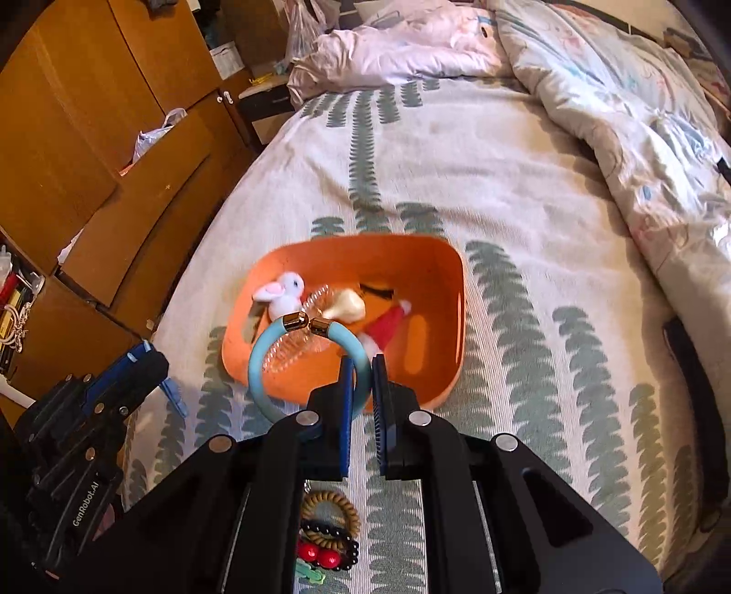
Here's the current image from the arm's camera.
farther from camera: the spot at <356, 318> than the spot at <562, 164>? Answer in JSON.
=> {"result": false}
farther from camera: the spot at <142, 221> than the spot at <519, 288>? Answer in JSON.
=> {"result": true}
farther from camera: the spot at <520, 155> than the spot at <335, 295>? Answer in JSON.
=> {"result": true}
Estimate how far from the lens the spot at <424, 325> is. Report lengths in centimeters. Answer in JSON.
=> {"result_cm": 25.7}
Quick check: how far is the spot at <562, 164> from the spot at <142, 221>? Report lengths in centimeters. Answer in JSON.
=> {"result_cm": 111.4}
